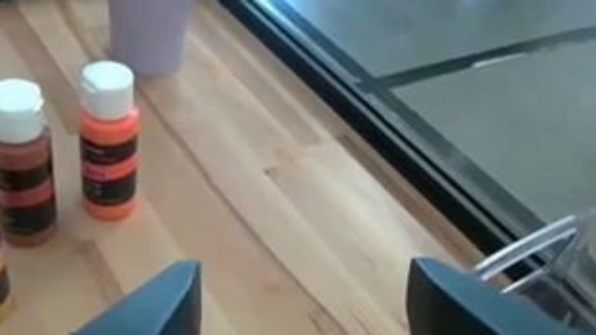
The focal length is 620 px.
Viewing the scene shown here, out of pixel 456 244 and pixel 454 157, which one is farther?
pixel 454 157

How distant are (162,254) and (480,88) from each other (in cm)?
209.4

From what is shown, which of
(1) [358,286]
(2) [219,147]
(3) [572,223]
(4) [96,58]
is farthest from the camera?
(4) [96,58]

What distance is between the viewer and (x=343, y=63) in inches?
88.57

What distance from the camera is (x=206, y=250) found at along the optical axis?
1.256 ft

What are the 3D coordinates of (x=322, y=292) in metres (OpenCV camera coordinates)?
(0.015, 0.076, 0.377)

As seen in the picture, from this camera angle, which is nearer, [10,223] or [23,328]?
[23,328]

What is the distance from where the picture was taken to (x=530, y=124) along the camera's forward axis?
218.7cm

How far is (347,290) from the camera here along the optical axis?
0.381 metres

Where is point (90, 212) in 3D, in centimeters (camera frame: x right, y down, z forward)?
(-13.0, 2.8, 38.1)

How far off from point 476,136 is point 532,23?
1.009 m

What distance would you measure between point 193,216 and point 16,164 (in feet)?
0.398

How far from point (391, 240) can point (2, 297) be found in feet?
0.798

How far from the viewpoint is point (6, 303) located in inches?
12.39

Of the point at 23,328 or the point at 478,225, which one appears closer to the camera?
the point at 23,328

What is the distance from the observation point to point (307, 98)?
0.530 meters

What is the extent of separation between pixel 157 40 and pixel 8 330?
260 mm

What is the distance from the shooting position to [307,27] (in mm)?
2408

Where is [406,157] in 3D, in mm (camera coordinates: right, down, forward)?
(81, -8, 474)

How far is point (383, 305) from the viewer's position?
0.378m

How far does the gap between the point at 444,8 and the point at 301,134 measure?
2430 millimetres

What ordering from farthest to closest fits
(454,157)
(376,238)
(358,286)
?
1. (454,157)
2. (376,238)
3. (358,286)

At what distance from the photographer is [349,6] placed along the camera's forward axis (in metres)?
2.598
